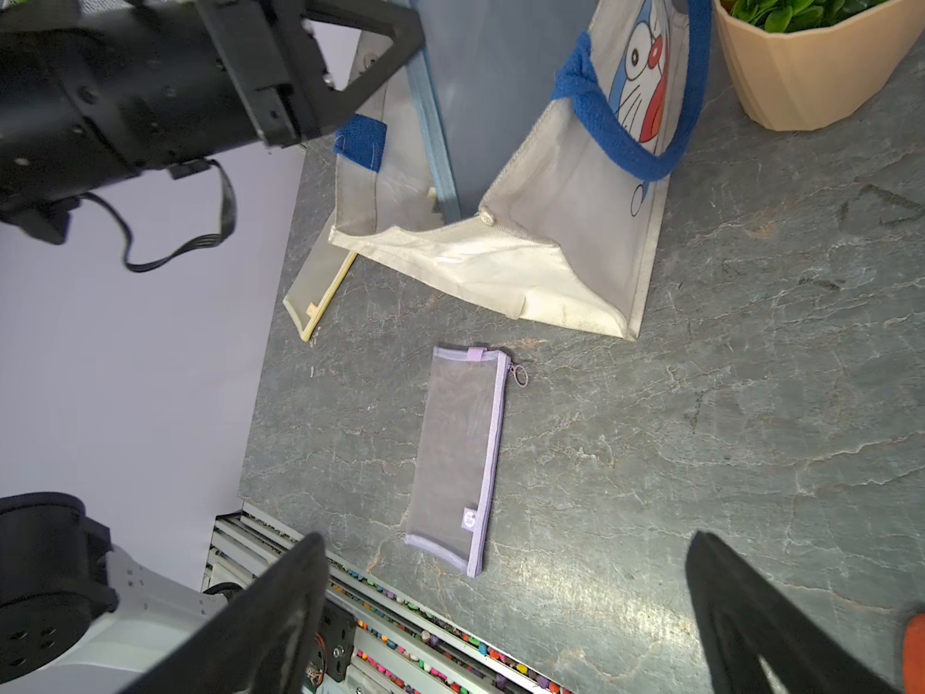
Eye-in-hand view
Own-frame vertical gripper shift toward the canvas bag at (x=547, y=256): up
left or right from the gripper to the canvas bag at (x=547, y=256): right
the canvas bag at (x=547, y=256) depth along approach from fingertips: 18 cm
